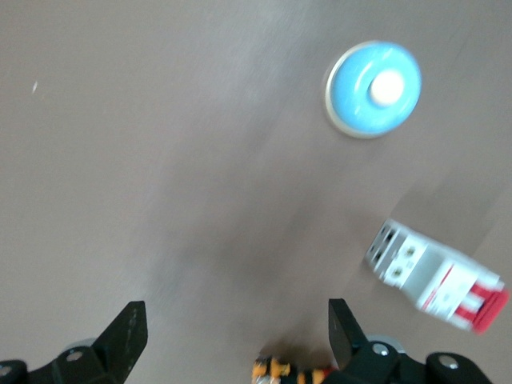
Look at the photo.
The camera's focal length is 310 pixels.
(1) Using camera axes x right, y down, z forward, what displacement in metres would take the gripper's fingertips to the orange push-button?
Solution: (0.038, 0.095, 0.103)
(2) Can you work out the 3D position of the circuit breaker relative to the camera? Please use x right, y down, z forward and give the numbers in metres.
Solution: (0.116, 0.054, 0.200)
(3) vector from the fingertips to the blue bell, camera axes (x right, y down, z forward), in metres?
Solution: (0.084, -0.126, 0.031)
